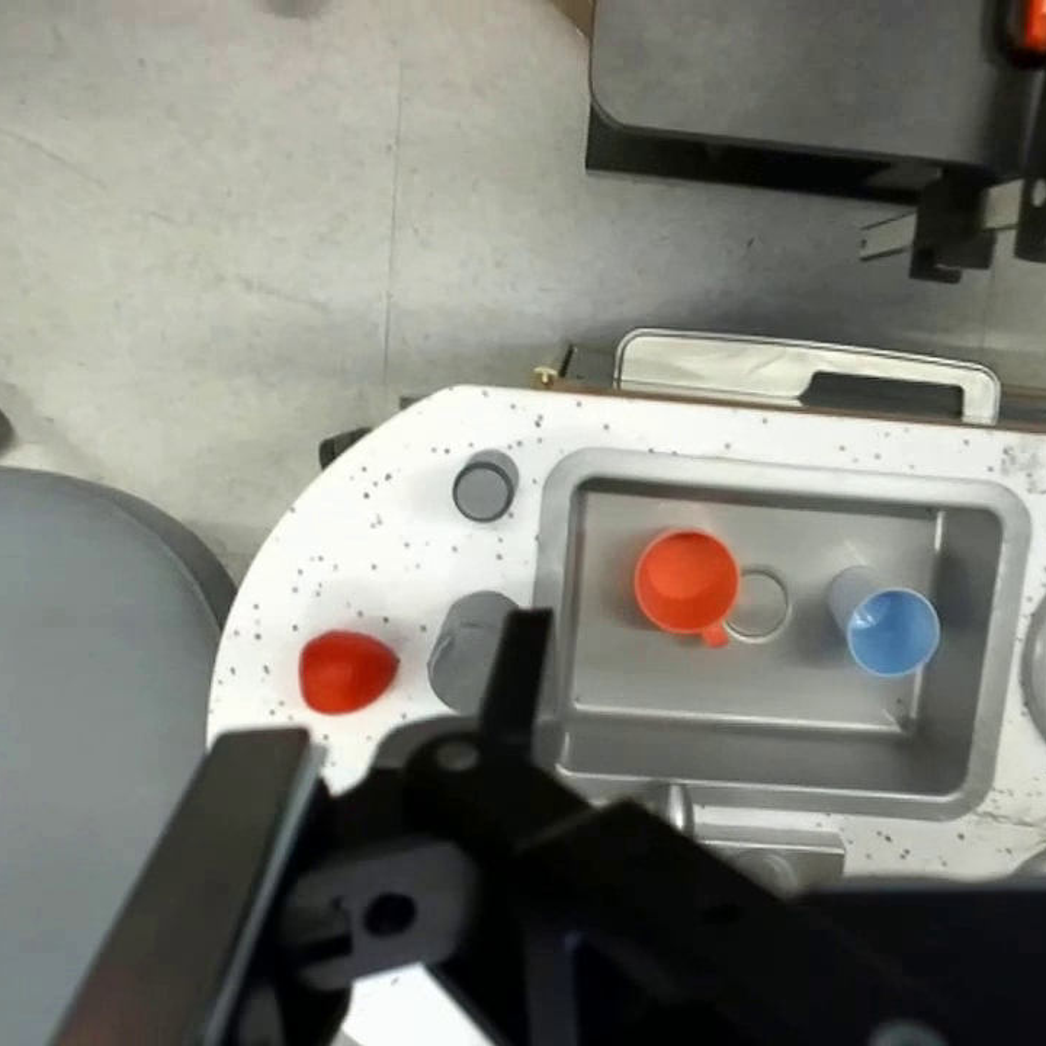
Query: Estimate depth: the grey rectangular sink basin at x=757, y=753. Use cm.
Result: 59.4 centimeters
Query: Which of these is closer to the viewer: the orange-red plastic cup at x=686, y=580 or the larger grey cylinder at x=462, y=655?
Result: the larger grey cylinder
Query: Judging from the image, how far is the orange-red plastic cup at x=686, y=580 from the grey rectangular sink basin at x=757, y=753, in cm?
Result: 10.8 centimeters
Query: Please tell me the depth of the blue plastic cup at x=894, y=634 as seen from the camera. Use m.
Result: 0.553 meters
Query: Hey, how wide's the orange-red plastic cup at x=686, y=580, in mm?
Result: 58 millimeters
